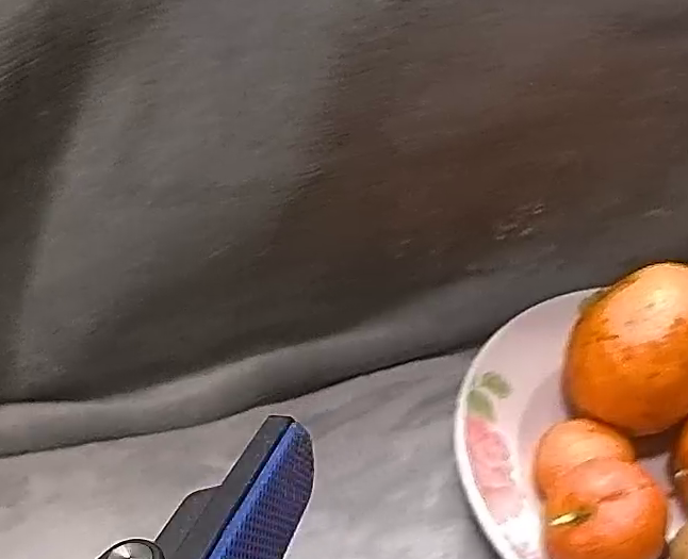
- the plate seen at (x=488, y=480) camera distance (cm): 21.1
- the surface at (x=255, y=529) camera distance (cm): 9.6
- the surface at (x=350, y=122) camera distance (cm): 19.7
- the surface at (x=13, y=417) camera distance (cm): 24.5
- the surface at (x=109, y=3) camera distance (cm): 16.3
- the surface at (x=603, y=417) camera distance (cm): 22.0
